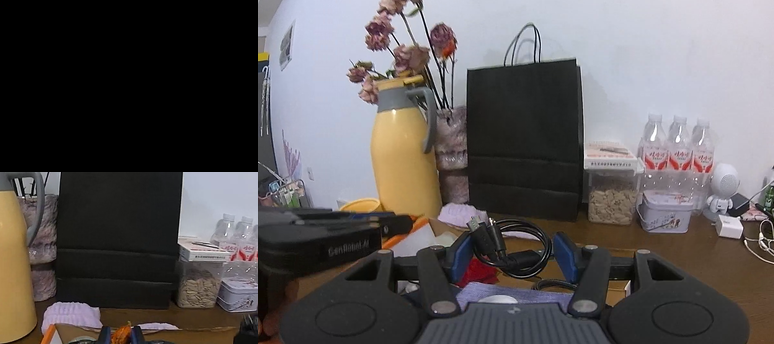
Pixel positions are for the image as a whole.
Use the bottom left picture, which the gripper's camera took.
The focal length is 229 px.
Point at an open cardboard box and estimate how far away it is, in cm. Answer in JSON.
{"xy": [71, 331], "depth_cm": 29.9}
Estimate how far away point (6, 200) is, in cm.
30.7
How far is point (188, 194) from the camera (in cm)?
54.0
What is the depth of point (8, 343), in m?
0.348
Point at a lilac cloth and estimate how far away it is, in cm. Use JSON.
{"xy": [71, 316], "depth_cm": 35.6}
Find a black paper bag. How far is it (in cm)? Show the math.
Position in the image: (120, 228)
Opposite edges: (57, 214), (178, 220)
Size in the image = sqrt((178 - 57)**2 + (220 - 214)**2) = 121 px
Actual size ~ 24.9 cm
Distance from the camera = focal length * actual size / size in the image = 229 * 24.9 / 121 = 47.1 cm
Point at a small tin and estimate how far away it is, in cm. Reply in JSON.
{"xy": [238, 298], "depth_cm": 48.9}
